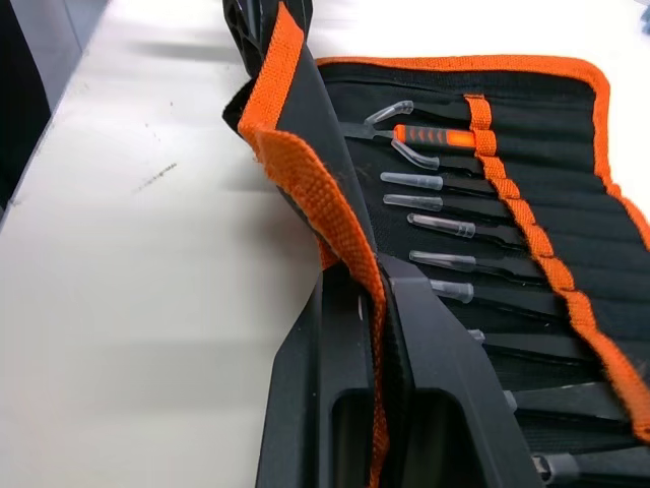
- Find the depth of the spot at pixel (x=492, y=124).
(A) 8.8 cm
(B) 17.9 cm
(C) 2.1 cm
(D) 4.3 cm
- B
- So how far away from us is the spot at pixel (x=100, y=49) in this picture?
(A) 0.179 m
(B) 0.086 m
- A
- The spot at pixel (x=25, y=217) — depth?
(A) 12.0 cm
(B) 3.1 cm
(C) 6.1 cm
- A
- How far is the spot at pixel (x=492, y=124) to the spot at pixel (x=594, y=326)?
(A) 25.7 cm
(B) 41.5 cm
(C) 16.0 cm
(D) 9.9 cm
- D
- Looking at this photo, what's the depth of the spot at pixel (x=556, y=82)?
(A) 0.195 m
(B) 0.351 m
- A
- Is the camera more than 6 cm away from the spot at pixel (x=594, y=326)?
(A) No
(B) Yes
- B
